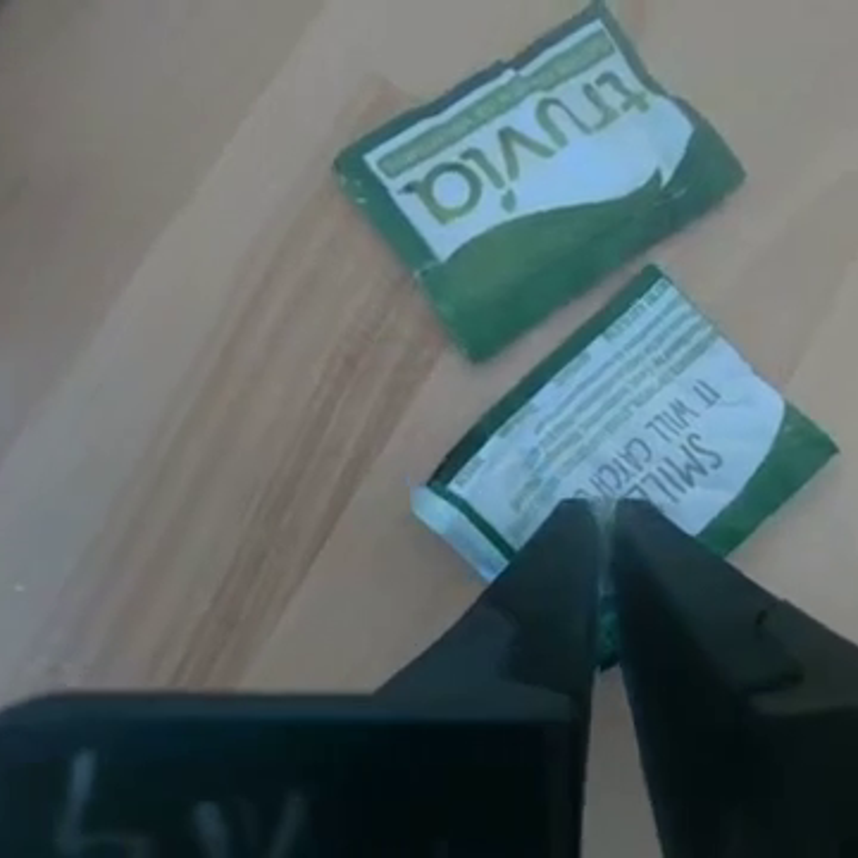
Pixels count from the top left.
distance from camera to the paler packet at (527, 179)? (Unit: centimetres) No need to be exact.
10 cm
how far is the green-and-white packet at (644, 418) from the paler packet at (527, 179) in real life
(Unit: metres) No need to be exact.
0.04 m
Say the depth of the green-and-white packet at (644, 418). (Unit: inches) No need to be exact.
4 in
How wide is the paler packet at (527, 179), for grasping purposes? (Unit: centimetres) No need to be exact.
4 cm
